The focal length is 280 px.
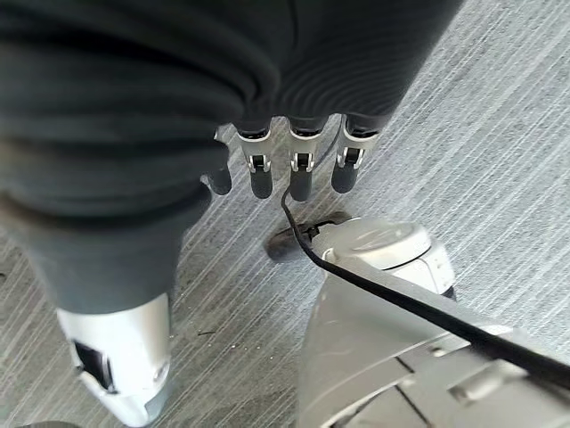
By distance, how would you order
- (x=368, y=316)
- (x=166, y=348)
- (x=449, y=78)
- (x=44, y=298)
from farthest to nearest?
1. (x=44, y=298)
2. (x=449, y=78)
3. (x=368, y=316)
4. (x=166, y=348)

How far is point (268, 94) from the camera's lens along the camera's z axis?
0.07 meters

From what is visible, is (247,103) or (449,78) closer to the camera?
(247,103)

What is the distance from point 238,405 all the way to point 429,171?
2.169ft

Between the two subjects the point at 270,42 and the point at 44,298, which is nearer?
the point at 270,42

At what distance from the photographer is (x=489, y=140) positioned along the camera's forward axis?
20.57 inches

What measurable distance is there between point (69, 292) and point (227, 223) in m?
0.53

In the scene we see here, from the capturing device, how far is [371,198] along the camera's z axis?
559 mm

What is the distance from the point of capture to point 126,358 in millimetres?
95

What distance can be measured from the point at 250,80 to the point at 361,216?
21.26 inches

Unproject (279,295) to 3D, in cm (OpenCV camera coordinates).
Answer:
(1.7, 14.8, 60.9)

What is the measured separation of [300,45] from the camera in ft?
0.20

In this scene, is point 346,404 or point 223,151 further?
point 346,404

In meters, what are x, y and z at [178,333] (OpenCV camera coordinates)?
(-0.211, 0.242, 0.642)

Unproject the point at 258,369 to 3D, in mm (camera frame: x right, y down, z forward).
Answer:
(-28, 325, 644)

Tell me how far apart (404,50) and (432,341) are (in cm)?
11.4

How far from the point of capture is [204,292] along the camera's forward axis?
2.033ft

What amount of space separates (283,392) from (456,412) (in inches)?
25.41

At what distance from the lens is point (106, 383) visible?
0.10 meters

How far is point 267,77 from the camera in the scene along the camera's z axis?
2.59 inches

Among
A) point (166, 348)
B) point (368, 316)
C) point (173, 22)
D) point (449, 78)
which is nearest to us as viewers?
point (173, 22)

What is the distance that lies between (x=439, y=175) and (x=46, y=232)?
0.62 m

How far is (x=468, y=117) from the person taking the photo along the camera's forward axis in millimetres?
518
